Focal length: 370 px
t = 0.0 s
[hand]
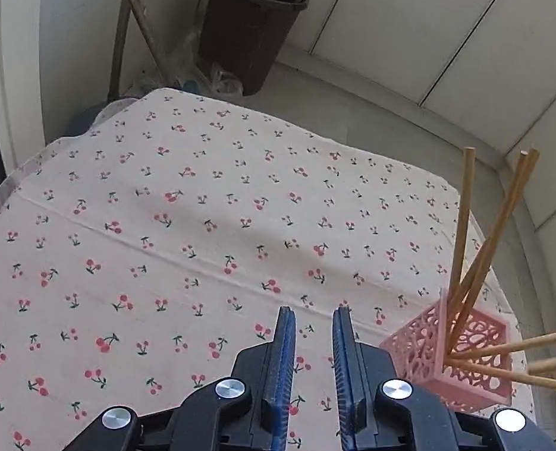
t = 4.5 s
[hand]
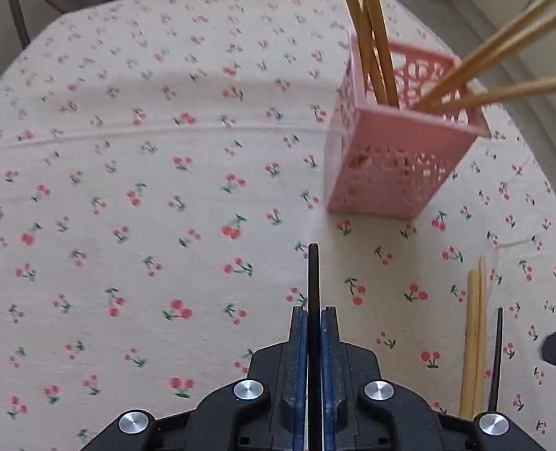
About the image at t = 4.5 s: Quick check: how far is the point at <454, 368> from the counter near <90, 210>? Straight line: 26.7 centimetres.
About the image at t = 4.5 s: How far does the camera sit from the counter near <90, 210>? Roughly 23.5 centimetres.
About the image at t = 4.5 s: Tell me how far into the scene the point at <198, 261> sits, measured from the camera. Its depth is about 22.5 centimetres.
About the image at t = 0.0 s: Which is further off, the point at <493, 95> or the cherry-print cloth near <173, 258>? The more distant is the point at <493, 95>.
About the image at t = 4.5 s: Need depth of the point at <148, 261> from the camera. It's about 22.2 centimetres away.
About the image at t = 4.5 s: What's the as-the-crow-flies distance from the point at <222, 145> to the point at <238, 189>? Roughly 4.3 centimetres in a straight line.
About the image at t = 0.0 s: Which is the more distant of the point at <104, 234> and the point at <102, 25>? The point at <102, 25>.
